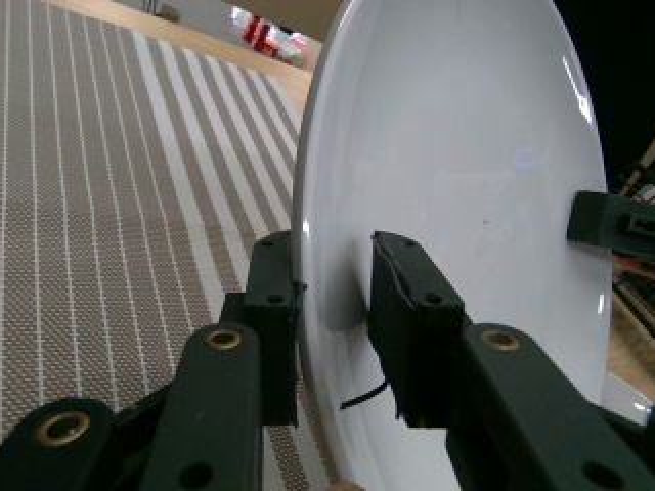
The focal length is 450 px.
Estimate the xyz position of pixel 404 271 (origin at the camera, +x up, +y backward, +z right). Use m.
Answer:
(-0.005, -0.084, 0.014)

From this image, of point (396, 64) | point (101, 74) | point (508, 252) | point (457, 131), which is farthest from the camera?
point (101, 74)

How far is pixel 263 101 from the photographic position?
16.12 inches

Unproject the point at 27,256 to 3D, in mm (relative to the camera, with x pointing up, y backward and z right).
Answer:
(-5, -184, -131)

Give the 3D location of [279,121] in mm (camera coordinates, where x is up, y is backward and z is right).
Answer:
(112, -399, -44)

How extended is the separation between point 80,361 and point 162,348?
0.034 metres

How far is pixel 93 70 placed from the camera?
0.299 metres

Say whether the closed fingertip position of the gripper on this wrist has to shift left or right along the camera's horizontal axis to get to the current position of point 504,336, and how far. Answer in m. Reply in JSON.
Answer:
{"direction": "right", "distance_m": 0.027}

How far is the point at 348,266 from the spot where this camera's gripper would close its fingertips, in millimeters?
11

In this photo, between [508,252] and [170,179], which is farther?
[170,179]

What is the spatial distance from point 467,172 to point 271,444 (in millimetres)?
140

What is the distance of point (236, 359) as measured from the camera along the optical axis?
64mm

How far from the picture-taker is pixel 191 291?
0.222 m

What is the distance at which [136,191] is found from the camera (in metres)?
0.246

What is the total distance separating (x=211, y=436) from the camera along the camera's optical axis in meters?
0.050

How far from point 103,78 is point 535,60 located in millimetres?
269

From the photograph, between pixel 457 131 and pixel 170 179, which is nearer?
pixel 457 131

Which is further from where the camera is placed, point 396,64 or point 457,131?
point 457,131

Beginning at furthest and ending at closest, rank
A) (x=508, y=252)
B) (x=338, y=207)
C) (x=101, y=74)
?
1. (x=101, y=74)
2. (x=508, y=252)
3. (x=338, y=207)

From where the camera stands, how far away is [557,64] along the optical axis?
0.612 feet

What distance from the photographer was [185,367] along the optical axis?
0.200ft

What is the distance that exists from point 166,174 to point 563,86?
214mm

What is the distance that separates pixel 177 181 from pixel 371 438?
219 mm

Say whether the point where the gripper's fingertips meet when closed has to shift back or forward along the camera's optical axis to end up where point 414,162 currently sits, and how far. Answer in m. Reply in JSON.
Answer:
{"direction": "forward", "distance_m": 0.032}

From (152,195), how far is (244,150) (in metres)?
0.104

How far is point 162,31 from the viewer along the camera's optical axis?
395 millimetres

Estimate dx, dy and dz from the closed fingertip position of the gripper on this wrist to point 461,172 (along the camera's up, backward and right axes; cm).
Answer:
(3.4, -5.6, 4.9)
